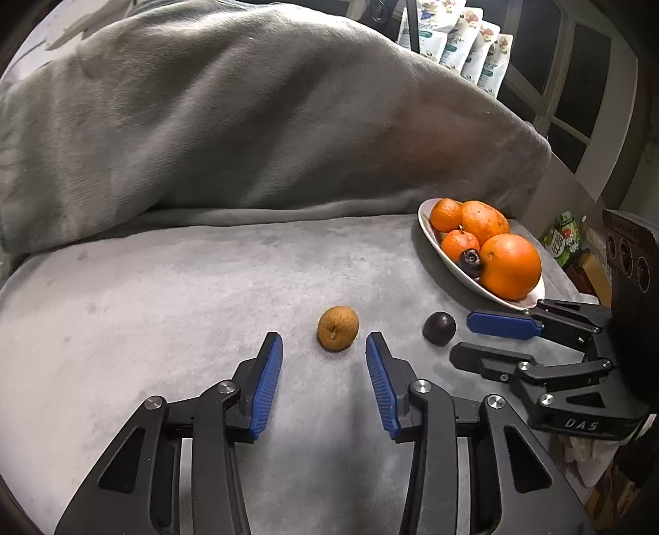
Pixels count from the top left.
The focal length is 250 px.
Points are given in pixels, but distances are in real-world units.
Question: distance the spot at (316, 208) and the spot at (230, 310)
Round it.
Answer: 15 cm

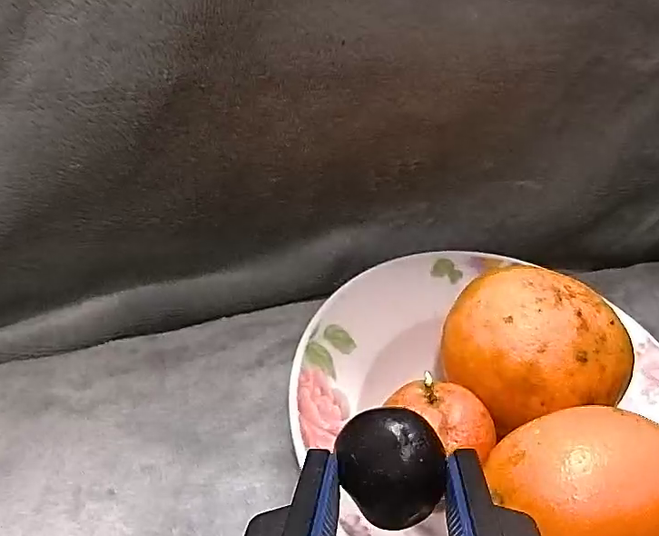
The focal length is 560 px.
Question: distance the spot at (280, 183) and the spot at (526, 59)
Round it.
Answer: 11 cm

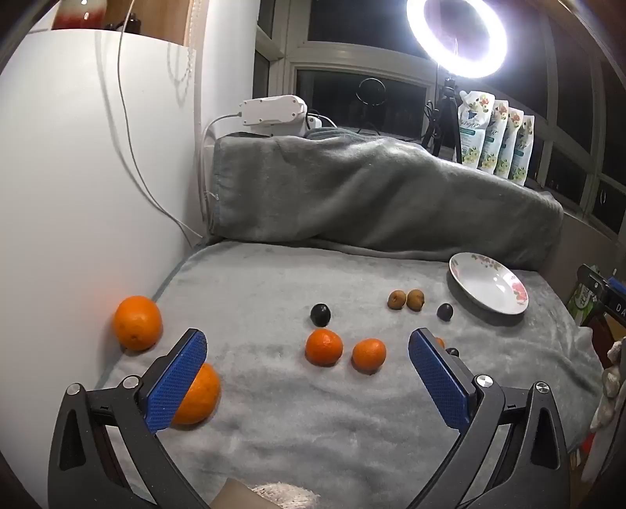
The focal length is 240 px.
Question: distance the spot at (225, 71) and the spot at (306, 55)
Round it.
Answer: 68 cm

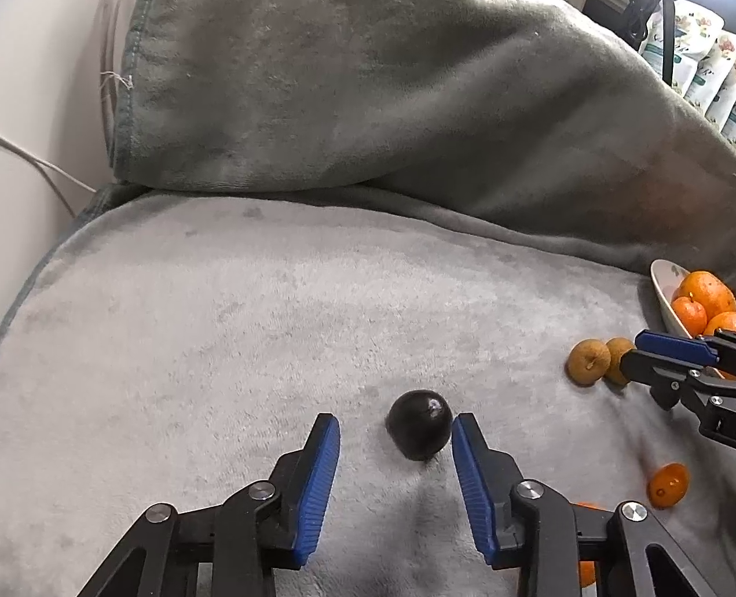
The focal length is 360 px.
Question: distance the spot at (168, 99) and the spot at (222, 380)
Round it.
Answer: 19 cm

